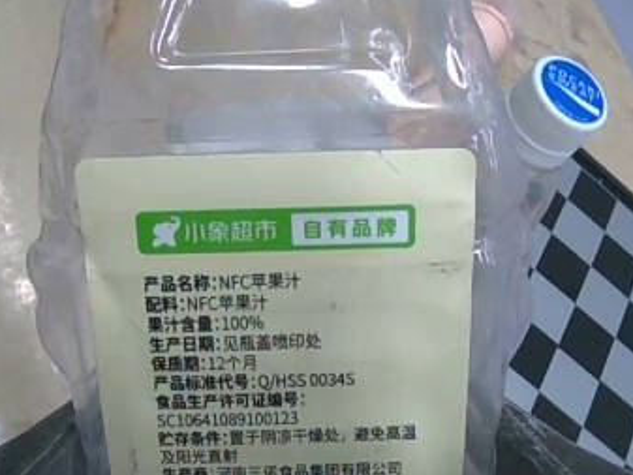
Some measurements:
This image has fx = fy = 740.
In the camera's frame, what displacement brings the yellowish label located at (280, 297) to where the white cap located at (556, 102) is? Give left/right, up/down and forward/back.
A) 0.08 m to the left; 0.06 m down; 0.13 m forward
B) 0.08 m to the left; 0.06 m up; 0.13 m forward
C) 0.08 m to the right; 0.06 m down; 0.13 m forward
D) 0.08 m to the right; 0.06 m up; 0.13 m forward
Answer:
D)
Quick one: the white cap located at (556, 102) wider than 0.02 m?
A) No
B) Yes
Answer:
B)
